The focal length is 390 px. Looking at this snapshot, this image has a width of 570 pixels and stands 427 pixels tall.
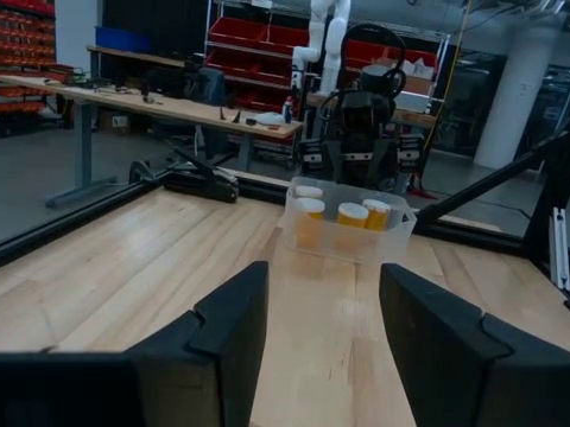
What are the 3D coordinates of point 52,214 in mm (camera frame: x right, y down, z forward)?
(-1469, 4, 2457)

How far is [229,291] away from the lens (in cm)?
8.5

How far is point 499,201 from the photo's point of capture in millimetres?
4120

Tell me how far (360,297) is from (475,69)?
17.825 ft

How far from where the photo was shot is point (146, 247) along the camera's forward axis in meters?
0.511

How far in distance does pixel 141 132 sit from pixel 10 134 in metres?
1.319

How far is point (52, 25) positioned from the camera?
4288 mm

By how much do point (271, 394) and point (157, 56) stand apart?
13.402 ft

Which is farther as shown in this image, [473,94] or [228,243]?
[473,94]

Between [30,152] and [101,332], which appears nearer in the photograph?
[101,332]

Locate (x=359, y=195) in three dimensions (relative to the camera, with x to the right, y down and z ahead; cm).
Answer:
(12.9, -3.2, 66.5)

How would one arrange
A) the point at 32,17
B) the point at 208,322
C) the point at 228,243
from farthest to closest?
the point at 32,17 → the point at 228,243 → the point at 208,322

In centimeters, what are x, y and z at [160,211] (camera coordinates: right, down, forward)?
(-20.2, -0.3, 63.3)

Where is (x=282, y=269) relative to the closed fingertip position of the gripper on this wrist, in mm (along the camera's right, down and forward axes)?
(-17, 55, 406)

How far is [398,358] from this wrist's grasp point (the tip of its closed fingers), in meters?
0.027

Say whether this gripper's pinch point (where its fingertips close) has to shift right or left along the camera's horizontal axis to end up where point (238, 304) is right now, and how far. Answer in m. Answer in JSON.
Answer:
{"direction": "left", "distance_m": 0.023}

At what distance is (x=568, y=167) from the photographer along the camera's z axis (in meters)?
0.651

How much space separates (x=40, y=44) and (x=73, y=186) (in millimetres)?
2273

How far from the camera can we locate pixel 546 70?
4.852 m

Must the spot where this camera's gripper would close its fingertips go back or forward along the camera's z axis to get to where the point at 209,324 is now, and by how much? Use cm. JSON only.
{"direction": "back", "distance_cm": 3.9}

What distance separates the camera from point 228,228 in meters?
0.616

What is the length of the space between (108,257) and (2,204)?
2.544 metres

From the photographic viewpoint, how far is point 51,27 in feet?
14.035

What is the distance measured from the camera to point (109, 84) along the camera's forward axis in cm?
275.9

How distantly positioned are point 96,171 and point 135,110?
1273 mm

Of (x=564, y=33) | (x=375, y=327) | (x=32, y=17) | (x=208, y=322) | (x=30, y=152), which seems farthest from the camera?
(x=564, y=33)

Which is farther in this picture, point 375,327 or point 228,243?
point 228,243
